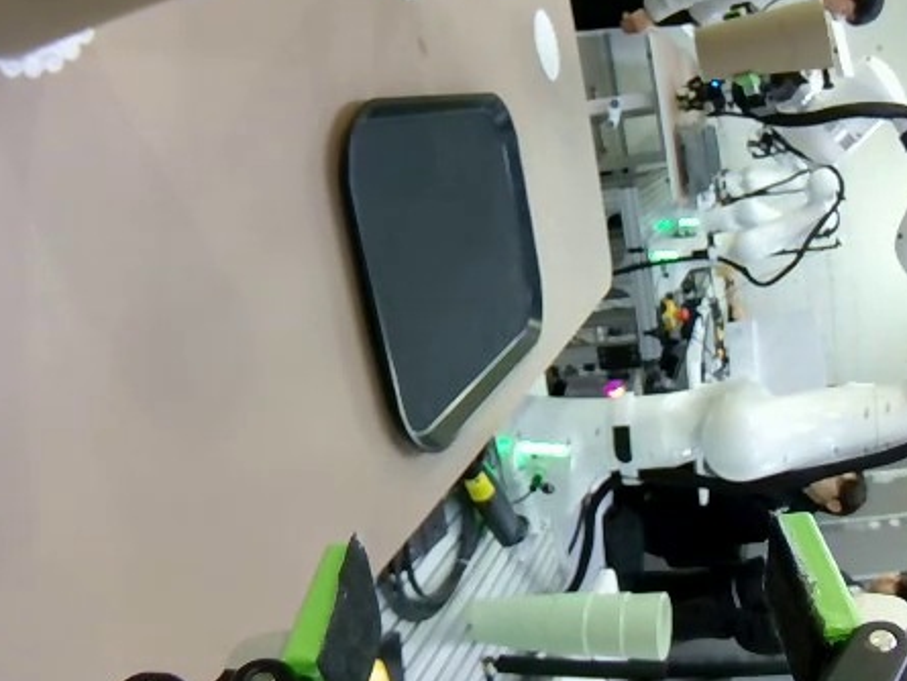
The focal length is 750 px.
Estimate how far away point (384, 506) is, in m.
0.488
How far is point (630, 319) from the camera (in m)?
2.720
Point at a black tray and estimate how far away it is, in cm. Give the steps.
Position in the image: (441, 229)
Edge pixels: (418, 99), (473, 410)
Size in pixels = √((473 - 418)² + (410 - 99)²) = 316 px
Physical size ≈ 26.2 cm
Depth = focal length × physical size / size in pixels = 750 × 26.2 / 316 = 62.2 cm
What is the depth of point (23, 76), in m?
0.249
